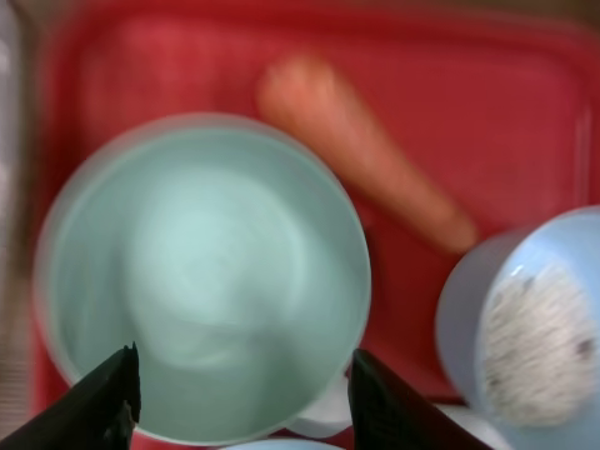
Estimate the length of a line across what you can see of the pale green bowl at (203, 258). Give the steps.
Physical size ≈ 14.5 cm
Opposite edges: (70, 183), (341, 373)
Size in the image = √((341 − 70)² + (373 − 183)²) = 331 px
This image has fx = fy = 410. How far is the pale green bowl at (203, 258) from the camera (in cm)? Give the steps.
Depth = focal length × physical size ÷ size in the image = 410 × 14.5 ÷ 331 = 18.0 cm
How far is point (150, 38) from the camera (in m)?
0.190
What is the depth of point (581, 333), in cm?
21.5
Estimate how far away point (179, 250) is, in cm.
19.1
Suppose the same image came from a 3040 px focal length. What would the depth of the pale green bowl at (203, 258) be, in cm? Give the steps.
Depth = focal length × physical size ÷ size in the image = 3040 × 14.5 ÷ 331 = 133.2 cm
